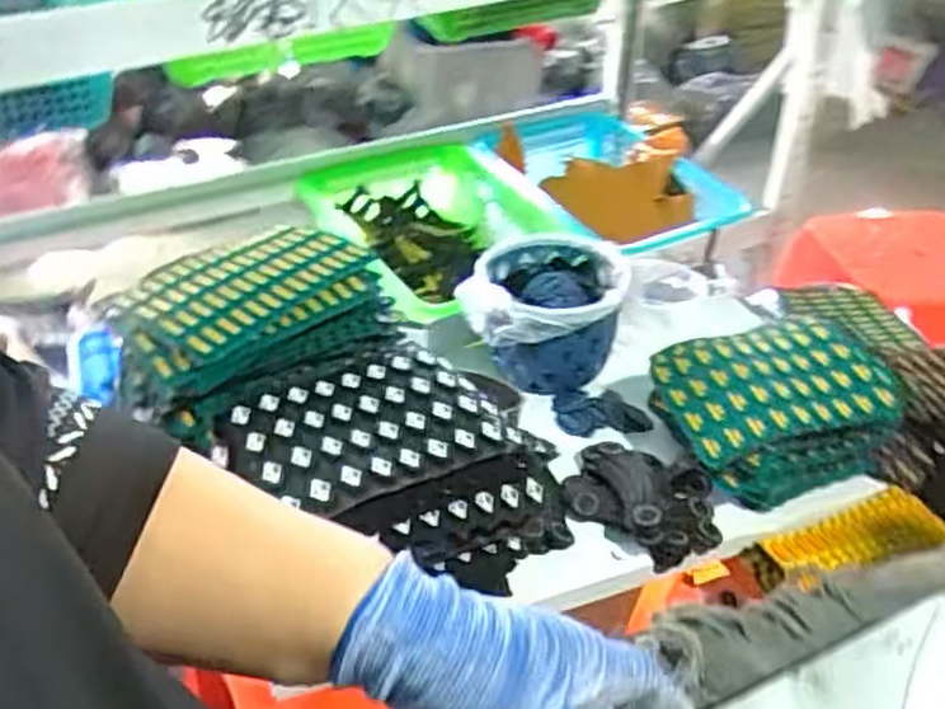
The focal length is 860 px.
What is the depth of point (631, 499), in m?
0.803
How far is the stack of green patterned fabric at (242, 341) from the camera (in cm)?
74.3
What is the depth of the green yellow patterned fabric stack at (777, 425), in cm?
88.3
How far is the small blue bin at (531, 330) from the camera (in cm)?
99.9
